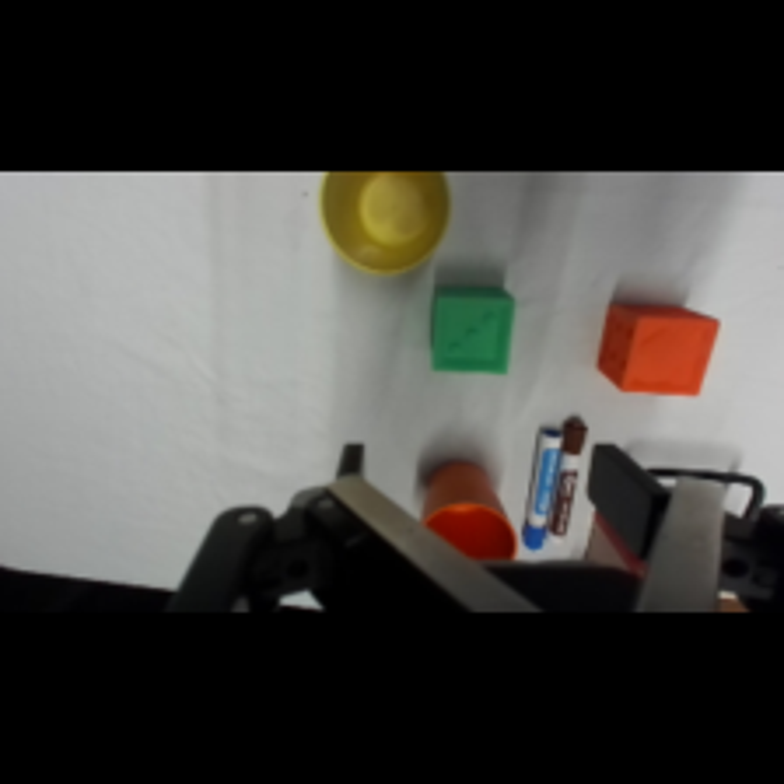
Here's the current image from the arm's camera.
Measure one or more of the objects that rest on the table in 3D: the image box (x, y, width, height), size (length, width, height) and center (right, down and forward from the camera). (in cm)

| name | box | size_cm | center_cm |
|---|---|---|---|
| red block | [598, 304, 123, 92] | [6.2, 5.9, 5.2] | [19.5, -3.6, 32.2] |
| brown marker | [550, 416, 38, 123] | [11.7, 2.0, 1.6] | [15.8, 8.0, 38.6] |
| blue marker | [522, 430, 42, 120] | [11.9, 2.2, 1.6] | [13.8, 9.2, 39.2] |

